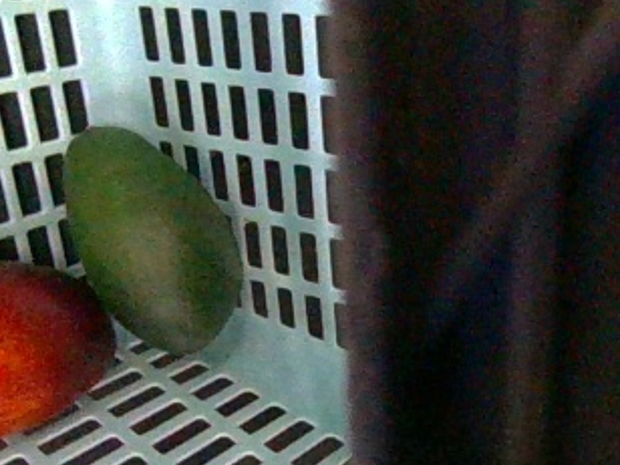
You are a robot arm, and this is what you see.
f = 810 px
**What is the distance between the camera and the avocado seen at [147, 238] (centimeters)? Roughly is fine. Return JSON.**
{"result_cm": 30}

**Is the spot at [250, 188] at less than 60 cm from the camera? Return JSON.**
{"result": true}

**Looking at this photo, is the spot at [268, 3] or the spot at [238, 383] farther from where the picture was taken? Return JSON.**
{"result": "spot at [238, 383]"}

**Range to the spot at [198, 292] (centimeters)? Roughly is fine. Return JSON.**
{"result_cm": 31}

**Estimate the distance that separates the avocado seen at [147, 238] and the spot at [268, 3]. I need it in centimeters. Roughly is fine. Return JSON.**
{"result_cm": 10}

